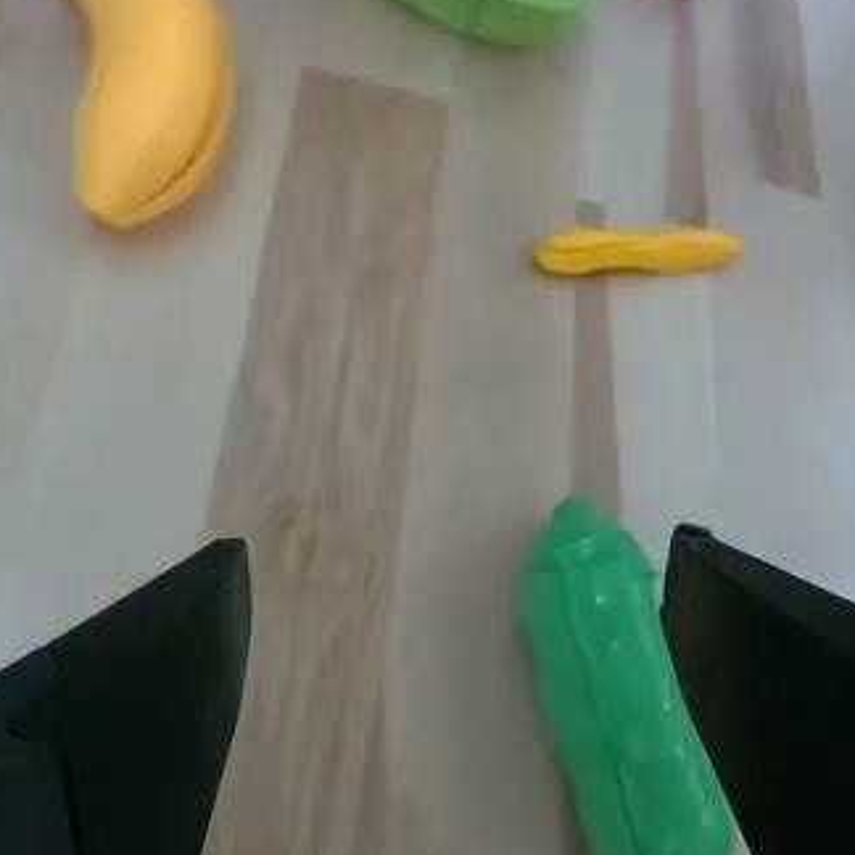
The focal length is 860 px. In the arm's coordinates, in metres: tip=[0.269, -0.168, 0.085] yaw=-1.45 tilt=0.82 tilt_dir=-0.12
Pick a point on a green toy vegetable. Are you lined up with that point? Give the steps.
Green toy vegetable: at (637, 761)
Where the gripper would land, going straight down: (313, 682)
Gap right in the picture ≈ 0.060 m
Gap up in the picture ≈ -0.017 m
Picture right, in the arm's axes = (cos(yaw), sin(yaw)) = (cos(-1.45), sin(-1.45)) = (0.121, -0.993)
Picture up, in the arm's axes = (-sin(yaw), cos(yaw)) = (0.993, 0.121)
Move = gap right × picture right + gap up × picture up = 0.060 × (0.121, -0.993) + (-0.017) × (0.993, 0.121) = (-0.010, -0.062) m
Goal = tip + move = (0.269, -0.168) + (-0.010, -0.062) = (0.259, -0.230) m
Distance to move = √((-0.010)² + (-0.062)²) = 0.063 m
Lined up (within 0.02 m)? 0.063 ≥ 0.02, so no
